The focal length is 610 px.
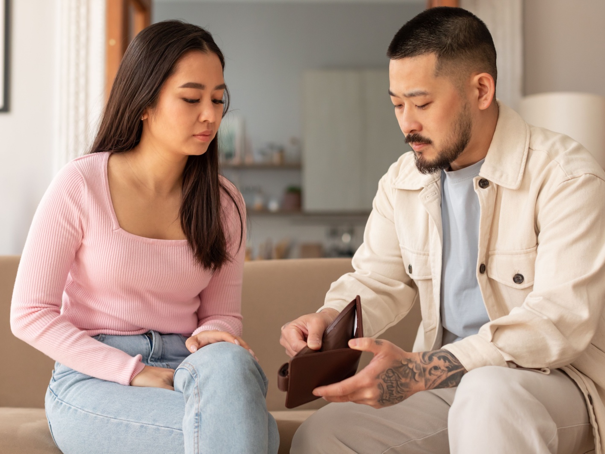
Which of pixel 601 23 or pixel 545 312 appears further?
pixel 601 23

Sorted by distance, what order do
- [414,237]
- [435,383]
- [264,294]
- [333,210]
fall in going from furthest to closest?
[333,210], [264,294], [414,237], [435,383]

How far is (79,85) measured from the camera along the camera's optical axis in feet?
11.4

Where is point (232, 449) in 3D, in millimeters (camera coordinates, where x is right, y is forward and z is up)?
(-116, 997, -365)

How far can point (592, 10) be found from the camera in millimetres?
3402

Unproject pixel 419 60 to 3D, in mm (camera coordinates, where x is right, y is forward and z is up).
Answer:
(258, 1337, 368)

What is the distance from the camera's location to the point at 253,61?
625 centimetres

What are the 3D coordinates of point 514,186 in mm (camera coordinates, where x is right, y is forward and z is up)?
(456, 1306, 87)

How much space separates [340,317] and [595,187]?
0.58 meters

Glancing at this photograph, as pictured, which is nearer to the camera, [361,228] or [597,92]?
[597,92]

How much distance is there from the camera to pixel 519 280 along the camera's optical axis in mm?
1304

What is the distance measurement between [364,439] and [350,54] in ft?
18.0

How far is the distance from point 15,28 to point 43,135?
2.16 feet

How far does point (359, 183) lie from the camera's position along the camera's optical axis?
590cm

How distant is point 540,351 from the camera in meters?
1.12

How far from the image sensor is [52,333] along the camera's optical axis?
1.25 metres

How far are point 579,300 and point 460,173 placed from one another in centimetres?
42

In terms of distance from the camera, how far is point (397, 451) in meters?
1.22

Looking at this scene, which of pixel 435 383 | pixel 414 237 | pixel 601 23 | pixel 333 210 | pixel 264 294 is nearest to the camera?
pixel 435 383

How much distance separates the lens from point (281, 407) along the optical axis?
6.04 feet

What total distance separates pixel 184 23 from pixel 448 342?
1004mm

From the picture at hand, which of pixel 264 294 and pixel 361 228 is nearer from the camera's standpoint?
pixel 264 294

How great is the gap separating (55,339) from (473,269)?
0.92 m
